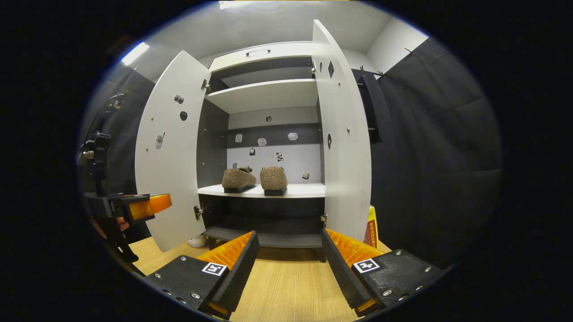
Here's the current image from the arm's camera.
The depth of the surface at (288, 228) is 0.525 metres.
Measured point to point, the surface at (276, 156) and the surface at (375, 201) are 0.716 metres apart.
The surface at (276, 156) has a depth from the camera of 0.740 metres.
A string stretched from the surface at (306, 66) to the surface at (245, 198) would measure 0.833 metres.
